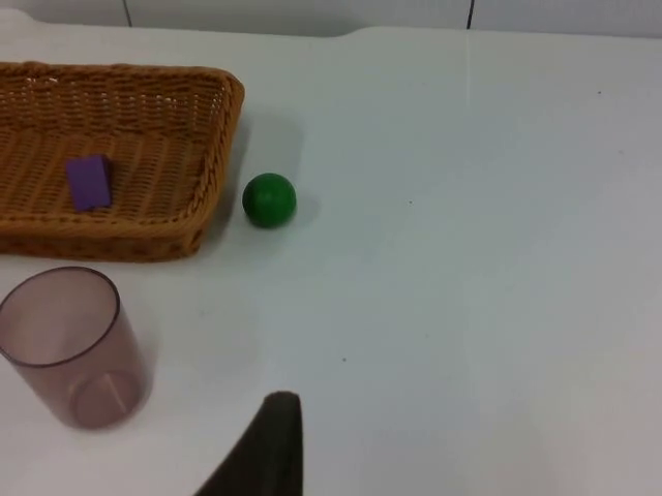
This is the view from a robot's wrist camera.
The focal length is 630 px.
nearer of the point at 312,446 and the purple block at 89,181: the point at 312,446
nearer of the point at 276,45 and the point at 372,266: the point at 372,266
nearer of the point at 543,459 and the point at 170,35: the point at 543,459
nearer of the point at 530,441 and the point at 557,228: the point at 530,441
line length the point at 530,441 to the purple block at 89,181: 386mm
